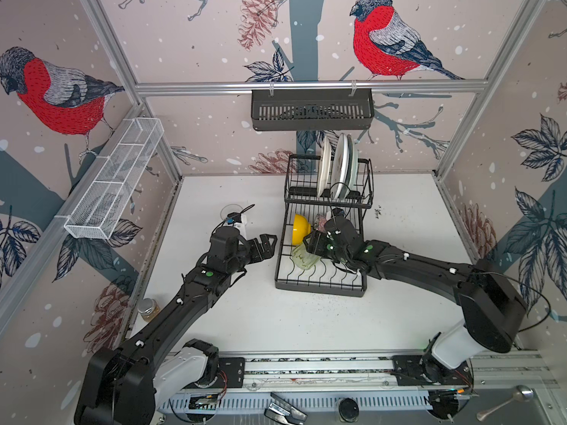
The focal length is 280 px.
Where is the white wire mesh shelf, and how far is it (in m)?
(119, 173), 0.811 m
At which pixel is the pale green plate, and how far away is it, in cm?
(353, 154), 75.4 cm
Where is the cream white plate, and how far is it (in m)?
(324, 166), 0.758 m
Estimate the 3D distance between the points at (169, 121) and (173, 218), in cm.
37.8
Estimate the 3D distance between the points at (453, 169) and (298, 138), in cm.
68.1
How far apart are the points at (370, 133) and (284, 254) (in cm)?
60.1
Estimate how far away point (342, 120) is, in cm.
107.3
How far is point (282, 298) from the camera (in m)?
0.882
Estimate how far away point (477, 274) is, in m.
0.490
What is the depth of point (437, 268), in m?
0.521
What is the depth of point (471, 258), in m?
0.988
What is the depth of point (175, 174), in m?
1.240
